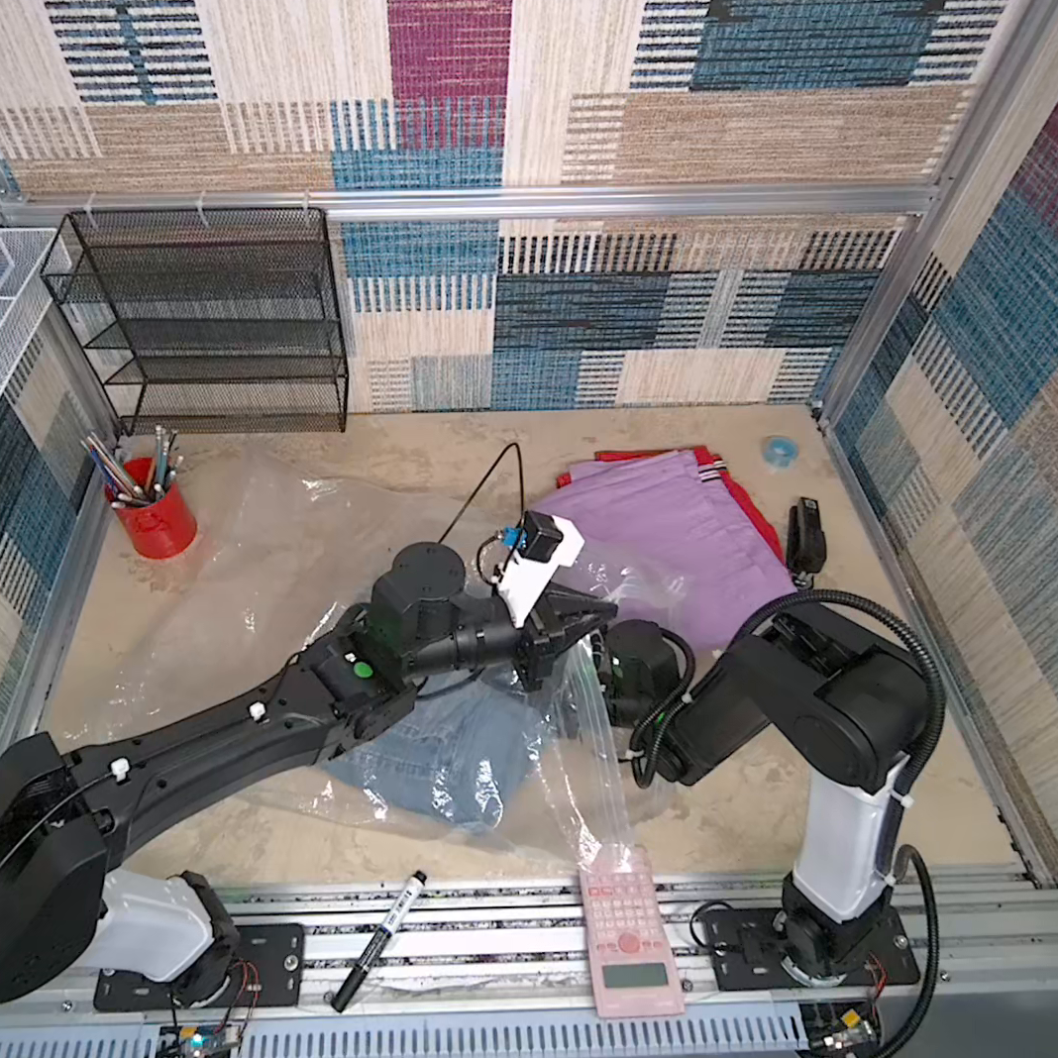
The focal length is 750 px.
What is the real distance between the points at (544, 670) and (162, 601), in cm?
61.7
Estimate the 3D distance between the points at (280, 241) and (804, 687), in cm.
83.1
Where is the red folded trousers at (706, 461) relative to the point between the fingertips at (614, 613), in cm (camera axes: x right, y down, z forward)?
23.2, -15.5, 42.2
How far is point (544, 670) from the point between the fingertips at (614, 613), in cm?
9.8
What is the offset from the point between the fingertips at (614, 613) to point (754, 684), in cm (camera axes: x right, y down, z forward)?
7.6, 3.3, -12.0
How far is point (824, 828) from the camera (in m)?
0.602
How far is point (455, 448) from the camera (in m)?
1.202
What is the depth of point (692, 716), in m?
0.701
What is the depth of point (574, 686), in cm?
69.8
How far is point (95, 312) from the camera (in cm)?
109.5
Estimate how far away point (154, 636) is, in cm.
98.2
